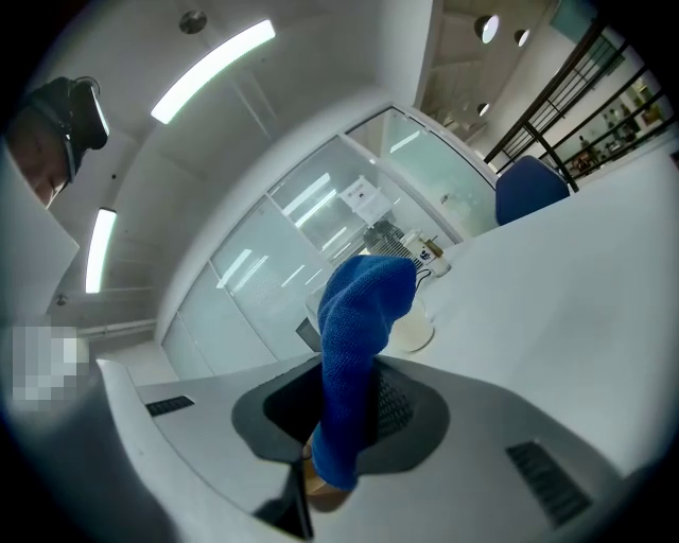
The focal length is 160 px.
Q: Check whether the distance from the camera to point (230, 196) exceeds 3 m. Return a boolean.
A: false
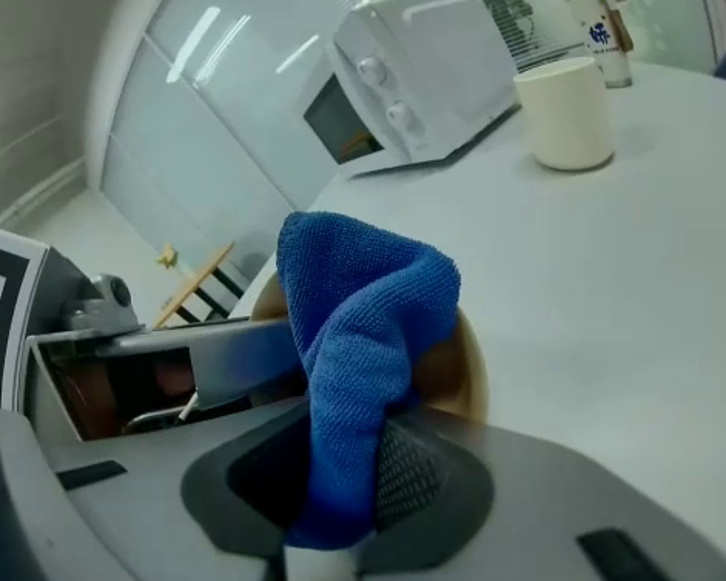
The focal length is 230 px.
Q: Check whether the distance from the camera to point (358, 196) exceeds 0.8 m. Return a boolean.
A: false
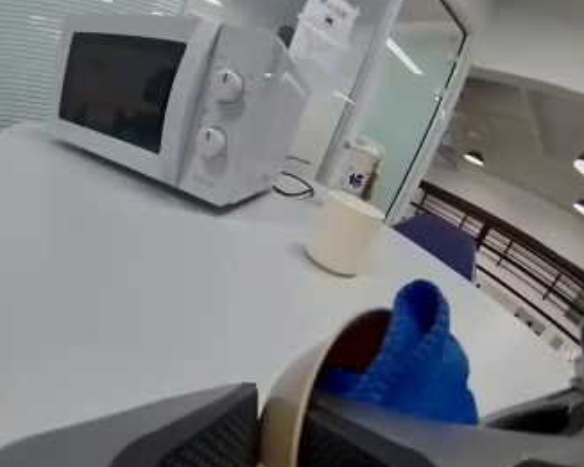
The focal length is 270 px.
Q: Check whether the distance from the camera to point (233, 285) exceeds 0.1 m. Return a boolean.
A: true
